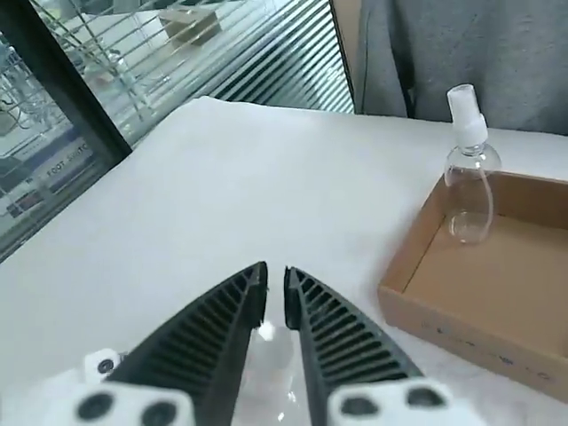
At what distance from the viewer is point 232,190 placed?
53.4 cm

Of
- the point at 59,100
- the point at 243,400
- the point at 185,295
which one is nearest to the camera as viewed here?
the point at 243,400

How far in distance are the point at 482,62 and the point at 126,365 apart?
1.513 feet

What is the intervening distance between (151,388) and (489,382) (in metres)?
0.28

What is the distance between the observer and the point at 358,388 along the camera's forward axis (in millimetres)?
78

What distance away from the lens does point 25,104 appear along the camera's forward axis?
614 mm

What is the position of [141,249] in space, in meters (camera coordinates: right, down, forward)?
(-0.193, 0.047, 0.512)

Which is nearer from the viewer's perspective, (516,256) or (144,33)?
(516,256)

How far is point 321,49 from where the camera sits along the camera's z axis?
1085 mm

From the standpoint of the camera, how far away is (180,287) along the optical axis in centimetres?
44.6

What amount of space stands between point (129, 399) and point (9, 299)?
575 millimetres

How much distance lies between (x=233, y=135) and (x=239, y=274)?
1.725 feet

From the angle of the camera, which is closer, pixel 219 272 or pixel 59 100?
pixel 219 272

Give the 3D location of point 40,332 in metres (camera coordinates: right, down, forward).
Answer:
(-0.295, 0.139, 0.468)

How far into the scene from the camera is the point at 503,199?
0.36 m

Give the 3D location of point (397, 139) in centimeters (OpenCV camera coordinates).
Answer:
(13.0, -9.2, 49.9)

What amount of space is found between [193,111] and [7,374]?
0.48m

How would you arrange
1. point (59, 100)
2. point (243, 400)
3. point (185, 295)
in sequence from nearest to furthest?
1. point (243, 400)
2. point (185, 295)
3. point (59, 100)

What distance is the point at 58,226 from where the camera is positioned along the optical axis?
608 mm

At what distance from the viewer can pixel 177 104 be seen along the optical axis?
0.82 meters

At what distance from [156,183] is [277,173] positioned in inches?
7.82

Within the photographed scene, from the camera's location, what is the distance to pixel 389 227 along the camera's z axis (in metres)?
0.41
